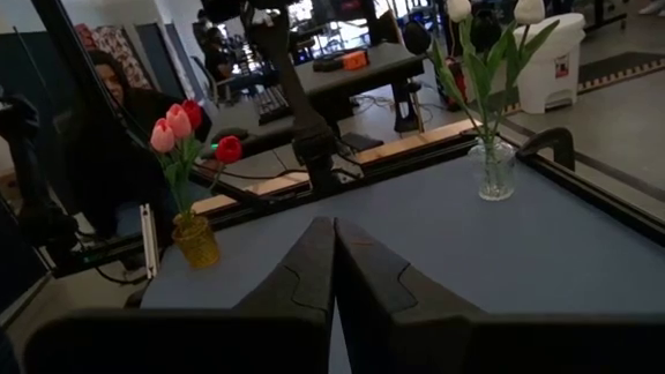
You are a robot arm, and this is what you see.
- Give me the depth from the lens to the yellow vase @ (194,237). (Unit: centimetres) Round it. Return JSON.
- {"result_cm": 67}
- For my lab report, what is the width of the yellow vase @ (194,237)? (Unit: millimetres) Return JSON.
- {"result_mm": 64}
